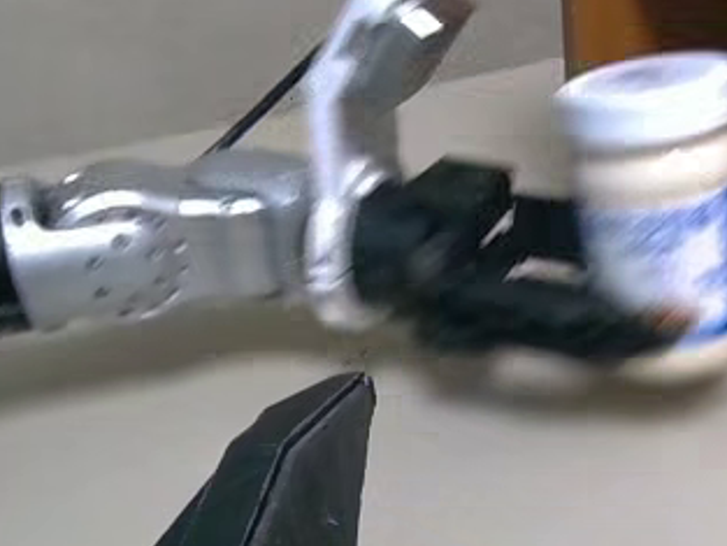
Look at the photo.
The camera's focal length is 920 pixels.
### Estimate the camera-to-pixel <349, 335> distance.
37.1 cm

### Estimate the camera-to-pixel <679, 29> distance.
38.8 cm

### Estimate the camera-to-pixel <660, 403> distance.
30.6 cm

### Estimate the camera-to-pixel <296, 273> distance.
32.4 cm

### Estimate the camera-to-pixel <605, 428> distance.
29.4 cm

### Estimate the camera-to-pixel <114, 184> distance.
31.9 cm

